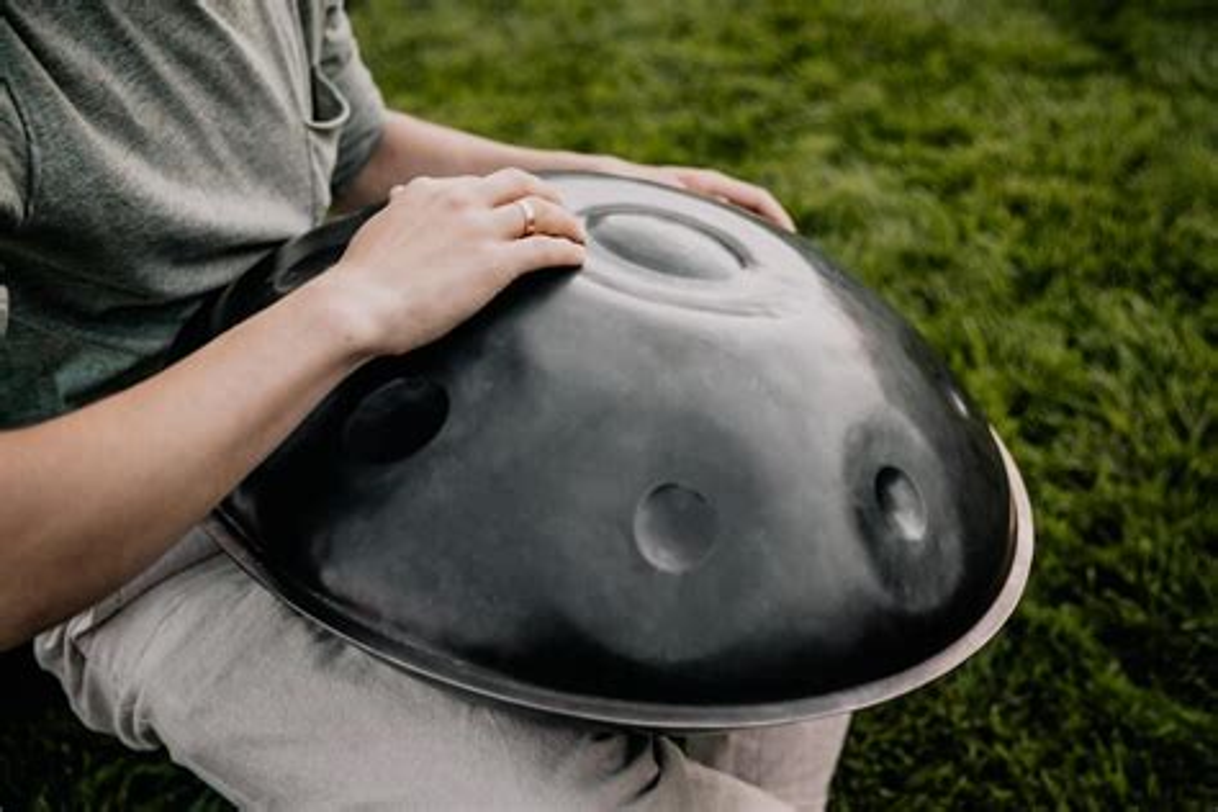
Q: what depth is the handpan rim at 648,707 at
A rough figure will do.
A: 1.28 m from the camera.
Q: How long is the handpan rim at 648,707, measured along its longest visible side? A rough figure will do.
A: Roughly 0.48 m.
